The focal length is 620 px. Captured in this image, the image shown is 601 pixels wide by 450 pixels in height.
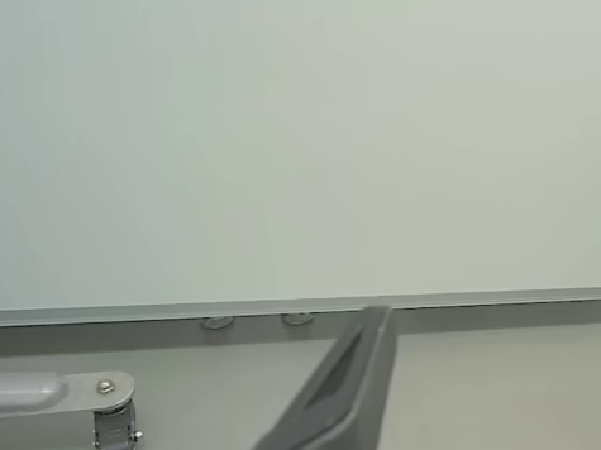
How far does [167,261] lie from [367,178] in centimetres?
22.2

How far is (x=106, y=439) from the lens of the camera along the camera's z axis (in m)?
0.624

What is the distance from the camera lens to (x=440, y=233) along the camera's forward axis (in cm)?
68.8

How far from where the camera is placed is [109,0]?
0.572 meters

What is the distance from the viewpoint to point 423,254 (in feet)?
2.305

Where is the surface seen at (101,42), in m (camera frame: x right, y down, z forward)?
(-0.154, -0.147, 0.588)

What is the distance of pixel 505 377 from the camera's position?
2.324 ft

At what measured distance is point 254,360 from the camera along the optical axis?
762 millimetres

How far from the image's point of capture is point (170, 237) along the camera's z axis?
0.687 meters

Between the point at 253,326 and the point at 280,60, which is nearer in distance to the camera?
the point at 280,60

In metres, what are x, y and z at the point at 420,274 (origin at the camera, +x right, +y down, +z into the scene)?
(0.136, 0.056, 0.716)

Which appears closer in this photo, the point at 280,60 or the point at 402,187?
the point at 280,60

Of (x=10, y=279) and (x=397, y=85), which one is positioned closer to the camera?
(x=397, y=85)

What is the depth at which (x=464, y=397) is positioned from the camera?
2.262 ft

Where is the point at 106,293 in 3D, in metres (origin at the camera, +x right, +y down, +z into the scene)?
(-0.193, 0.074, 0.722)

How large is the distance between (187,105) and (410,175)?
0.706ft

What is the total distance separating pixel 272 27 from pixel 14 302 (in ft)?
1.278

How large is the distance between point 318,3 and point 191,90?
0.136 meters

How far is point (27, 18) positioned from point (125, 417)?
35.2 centimetres

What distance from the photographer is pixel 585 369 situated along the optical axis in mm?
709

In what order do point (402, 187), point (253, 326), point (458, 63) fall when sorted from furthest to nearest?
point (253, 326) → point (402, 187) → point (458, 63)

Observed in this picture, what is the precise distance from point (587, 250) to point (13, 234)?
1.987 feet

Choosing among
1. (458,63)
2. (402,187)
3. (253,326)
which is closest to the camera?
(458,63)
